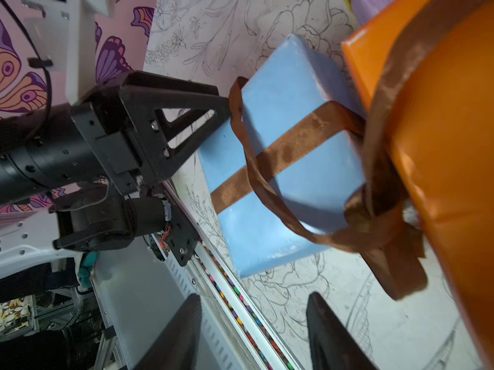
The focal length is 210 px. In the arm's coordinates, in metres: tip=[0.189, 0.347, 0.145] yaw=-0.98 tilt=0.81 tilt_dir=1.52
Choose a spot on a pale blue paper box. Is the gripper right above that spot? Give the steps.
Pale blue paper box: pixel (298, 82)
Where the gripper would land: (348, 241)
Error right in the image ≈ -0.009 m
Error up in the image ≈ 0.114 m
Image right, in the arm's axes = (cos(yaw), sin(yaw)) = (cos(-0.98), sin(-0.98)) = (0.557, -0.830)
Image up, in the arm's axes = (-sin(yaw), cos(yaw)) = (0.830, 0.557)
Move = error right × image right + error up × image up = -0.009 × (0.557, -0.830) + 0.114 × (0.830, 0.557) = (0.090, 0.071) m
New position = tip + move = (0.189, 0.347) + (0.090, 0.071) = (0.279, 0.418) m
Distance to move = √(0.090² + 0.071²) = 0.115 m
Lined up (within 0.02 m)? 0.115 ≥ 0.02, so no
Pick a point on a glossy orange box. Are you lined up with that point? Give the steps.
Glossy orange box: pixel (479, 163)
Where the gripper would land: (348, 241)
Error right in the image ≈ 0.072 m
Error up in the image ≈ 0.059 m
Image right, in the arm's axes = (cos(yaw), sin(yaw)) = (cos(-0.98), sin(-0.98)) = (0.557, -0.830)
Image up, in the arm's axes = (-sin(yaw), cos(yaw)) = (0.830, 0.557)
Move = error right × image right + error up × image up = 0.072 × (0.557, -0.830) + 0.059 × (0.830, 0.557) = (0.089, -0.027) m
New position = tip + move = (0.189, 0.347) + (0.089, -0.027) = (0.278, 0.320) m
Distance to move = √(0.089² + (-0.027)²) = 0.093 m
Lined up (within 0.02 m)? 0.093 ≥ 0.02, so no
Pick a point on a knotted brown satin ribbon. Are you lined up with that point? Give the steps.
Knotted brown satin ribbon: pixel (366, 205)
Where the gripper would land: (348, 241)
Error right in the image ≈ 0.035 m
Error up in the image ≈ 0.042 m
Image right, in the arm's axes = (cos(yaw), sin(yaw)) = (cos(-0.98), sin(-0.98)) = (0.557, -0.830)
Image up, in the arm's axes = (-sin(yaw), cos(yaw)) = (0.830, 0.557)
Move = error right × image right + error up × image up = 0.035 × (0.557, -0.830) + 0.042 × (0.830, 0.557) = (0.054, -0.006) m
New position = tip + move = (0.189, 0.347) + (0.054, -0.006) = (0.243, 0.341) m
Distance to move = √(0.054² + (-0.006)²) = 0.054 m
Lined up (within 0.02 m)? 0.054 ≥ 0.02, so no
